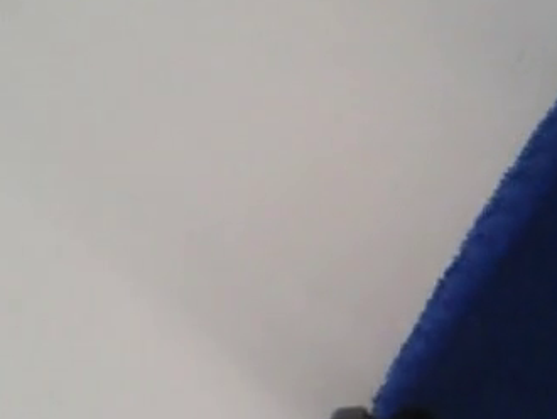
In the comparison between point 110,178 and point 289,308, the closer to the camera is point 289,308.
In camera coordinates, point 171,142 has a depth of 26.2cm.
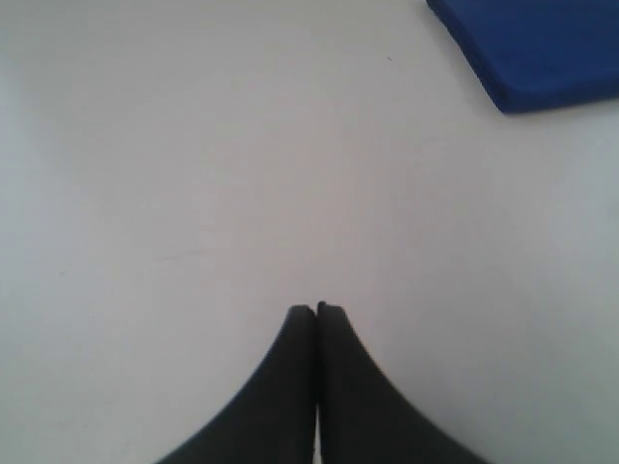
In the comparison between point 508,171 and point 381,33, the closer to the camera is point 508,171.
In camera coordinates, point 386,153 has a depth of 31.8cm.
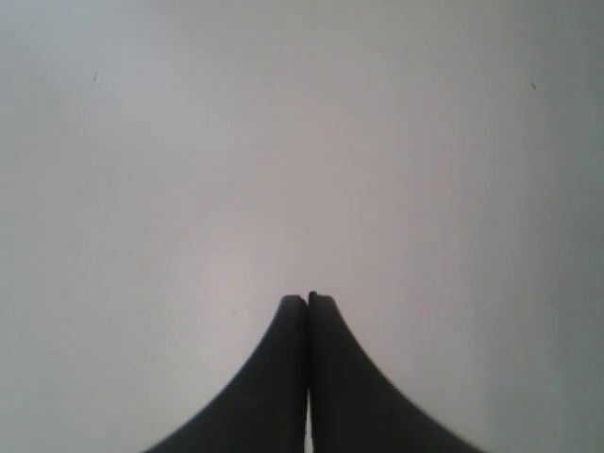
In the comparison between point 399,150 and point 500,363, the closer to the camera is point 500,363.
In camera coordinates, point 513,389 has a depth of 30.1cm.
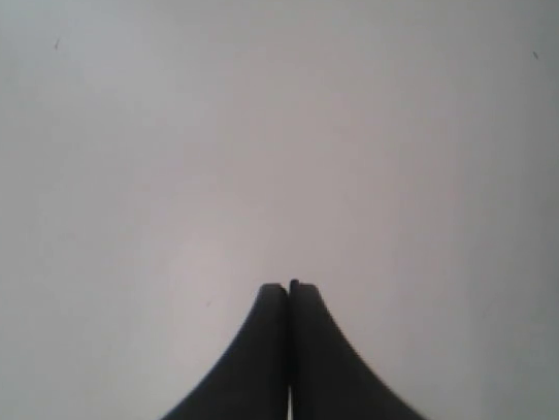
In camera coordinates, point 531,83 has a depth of 35.7cm.
